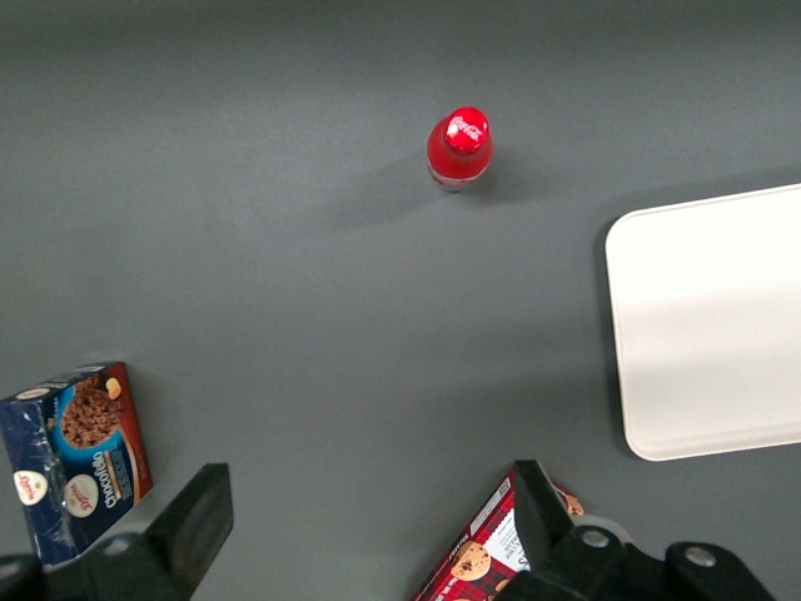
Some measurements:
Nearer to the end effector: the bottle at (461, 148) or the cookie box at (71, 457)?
The answer is the bottle.
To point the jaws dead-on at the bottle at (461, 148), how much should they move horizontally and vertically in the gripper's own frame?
To center the bottle at (461, 148) on the tool axis, the gripper moves 5.3 centimetres right and 13.1 centimetres up.
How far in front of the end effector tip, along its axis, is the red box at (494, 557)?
Looks like 30.5 centimetres.
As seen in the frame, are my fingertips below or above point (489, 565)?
In the frame, the fingertips are above point (489, 565).
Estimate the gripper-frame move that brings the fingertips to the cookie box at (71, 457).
You'd move 30.1 centimetres left, 13.7 centimetres down and 27.6 centimetres forward.
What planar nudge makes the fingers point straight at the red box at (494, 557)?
Correction is 11.0 centimetres right and 26.6 centimetres down.
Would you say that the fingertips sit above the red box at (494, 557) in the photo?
Yes.
